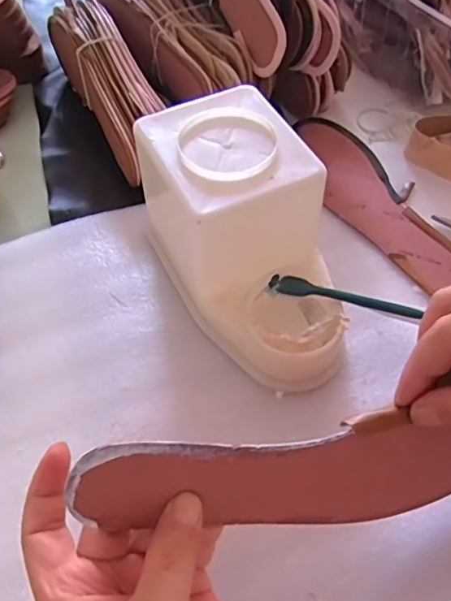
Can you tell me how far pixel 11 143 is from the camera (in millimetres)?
553

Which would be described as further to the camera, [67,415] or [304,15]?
[304,15]

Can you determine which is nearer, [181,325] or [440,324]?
[440,324]

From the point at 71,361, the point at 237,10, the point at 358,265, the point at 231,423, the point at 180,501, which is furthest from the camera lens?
the point at 237,10

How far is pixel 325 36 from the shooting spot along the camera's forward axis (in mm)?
474

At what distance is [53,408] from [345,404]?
20.9 centimetres

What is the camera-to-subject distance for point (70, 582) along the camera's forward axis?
0.249 m

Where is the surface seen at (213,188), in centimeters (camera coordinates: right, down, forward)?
(-0.8, -7.1, 33.8)

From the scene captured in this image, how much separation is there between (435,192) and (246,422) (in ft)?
0.935

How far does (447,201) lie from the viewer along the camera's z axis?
48.3 centimetres

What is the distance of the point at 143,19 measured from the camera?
0.534 m

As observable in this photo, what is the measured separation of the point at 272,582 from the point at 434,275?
0.863ft

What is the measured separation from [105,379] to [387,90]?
1.403 feet

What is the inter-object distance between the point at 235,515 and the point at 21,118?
479 millimetres

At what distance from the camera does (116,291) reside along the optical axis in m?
0.429

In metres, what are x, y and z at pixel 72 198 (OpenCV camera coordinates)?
(-0.142, -0.095, 0.499)

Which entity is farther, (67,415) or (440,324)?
(67,415)

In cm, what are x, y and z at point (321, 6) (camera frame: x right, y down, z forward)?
(8.2, -25.1, 46.4)

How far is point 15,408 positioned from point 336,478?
234mm

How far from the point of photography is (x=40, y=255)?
1.484 ft

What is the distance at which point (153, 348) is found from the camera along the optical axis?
0.397 meters

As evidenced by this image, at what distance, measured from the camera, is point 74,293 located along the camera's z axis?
0.430 meters

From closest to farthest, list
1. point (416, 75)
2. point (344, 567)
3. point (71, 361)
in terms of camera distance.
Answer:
point (344, 567)
point (71, 361)
point (416, 75)
